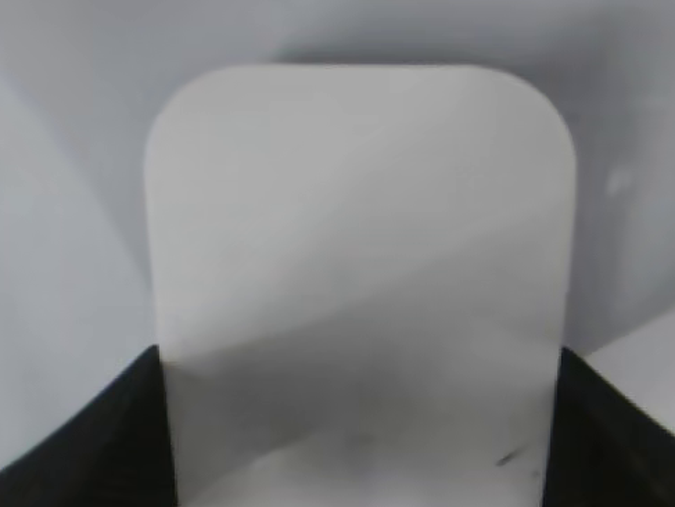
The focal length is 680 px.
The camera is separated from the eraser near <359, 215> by 10 cm.
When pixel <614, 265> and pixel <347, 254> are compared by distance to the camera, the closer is pixel <347, 254>.
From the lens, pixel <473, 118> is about 9 cm away.
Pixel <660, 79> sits 12 cm from the camera.
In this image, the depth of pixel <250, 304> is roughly 10 cm.
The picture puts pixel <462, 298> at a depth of 10 cm.
